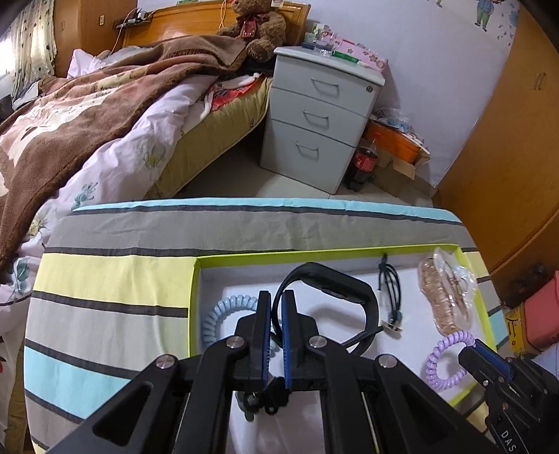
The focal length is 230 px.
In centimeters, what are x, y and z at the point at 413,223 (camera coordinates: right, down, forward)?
(17.4, -0.7, 25.7)

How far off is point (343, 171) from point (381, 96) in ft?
1.771

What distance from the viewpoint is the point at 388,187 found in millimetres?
1099

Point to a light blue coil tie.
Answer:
(219,313)

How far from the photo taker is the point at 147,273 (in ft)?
0.524

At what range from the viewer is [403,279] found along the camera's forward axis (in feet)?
0.654

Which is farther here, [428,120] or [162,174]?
[428,120]

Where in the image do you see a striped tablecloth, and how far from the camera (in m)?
(112,280), 0.149 m

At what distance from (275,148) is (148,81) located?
1.969ft

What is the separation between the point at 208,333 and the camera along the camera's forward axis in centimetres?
13.6

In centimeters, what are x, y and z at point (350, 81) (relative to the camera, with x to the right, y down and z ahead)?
(24.5, -50.6, 63.9)

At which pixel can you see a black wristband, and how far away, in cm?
(333, 283), 12.7 cm

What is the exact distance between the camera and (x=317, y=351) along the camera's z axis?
69 millimetres

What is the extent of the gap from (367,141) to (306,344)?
1060mm

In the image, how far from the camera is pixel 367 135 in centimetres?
96.0

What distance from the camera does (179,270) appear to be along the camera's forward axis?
167 mm

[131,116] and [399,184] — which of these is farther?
[399,184]

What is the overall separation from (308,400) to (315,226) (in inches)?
6.17

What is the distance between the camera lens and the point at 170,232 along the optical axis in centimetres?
18.8

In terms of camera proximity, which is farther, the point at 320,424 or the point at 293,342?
the point at 320,424

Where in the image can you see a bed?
[75, 114]
